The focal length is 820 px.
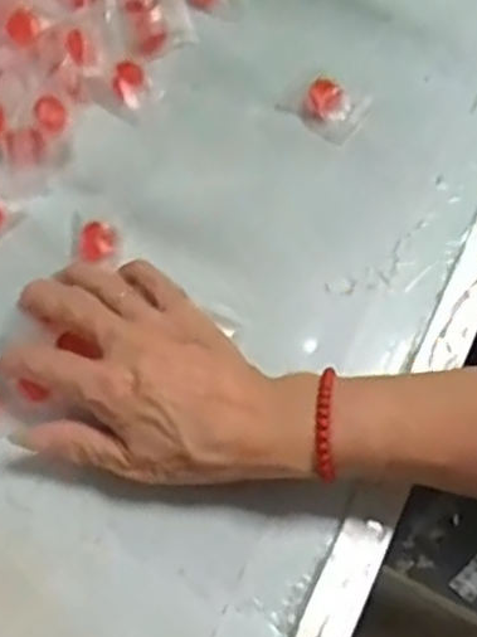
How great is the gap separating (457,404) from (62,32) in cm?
32.6

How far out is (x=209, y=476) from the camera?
37.6 cm

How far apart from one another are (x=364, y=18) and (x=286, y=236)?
168mm

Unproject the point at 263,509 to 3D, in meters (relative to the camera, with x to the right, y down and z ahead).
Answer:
(0.013, 0.096, 0.404)

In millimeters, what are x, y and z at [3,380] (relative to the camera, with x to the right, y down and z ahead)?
(-121, 32, 416)

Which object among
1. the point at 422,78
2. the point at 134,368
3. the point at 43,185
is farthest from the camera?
the point at 422,78

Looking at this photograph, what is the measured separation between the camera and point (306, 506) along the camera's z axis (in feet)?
1.329

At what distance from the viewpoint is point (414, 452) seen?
0.350 metres

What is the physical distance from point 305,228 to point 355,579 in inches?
7.98

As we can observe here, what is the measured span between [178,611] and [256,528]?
0.056 m

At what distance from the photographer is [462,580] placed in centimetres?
106.7

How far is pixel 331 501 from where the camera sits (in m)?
0.402

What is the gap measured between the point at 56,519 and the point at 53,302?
0.108 meters

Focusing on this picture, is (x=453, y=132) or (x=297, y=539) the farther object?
(x=453, y=132)

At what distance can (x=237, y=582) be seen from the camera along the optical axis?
38.8 cm

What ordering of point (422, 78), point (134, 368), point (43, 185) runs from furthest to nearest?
point (422, 78)
point (43, 185)
point (134, 368)

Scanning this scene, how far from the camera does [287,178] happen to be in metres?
0.495

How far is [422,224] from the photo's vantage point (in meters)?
0.483

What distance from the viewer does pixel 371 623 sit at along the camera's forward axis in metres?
0.478

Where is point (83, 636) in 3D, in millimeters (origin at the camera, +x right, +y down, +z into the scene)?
(-74, 152, 376)

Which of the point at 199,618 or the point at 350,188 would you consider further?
the point at 350,188

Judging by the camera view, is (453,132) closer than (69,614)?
No

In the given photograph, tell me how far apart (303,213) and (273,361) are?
104 millimetres
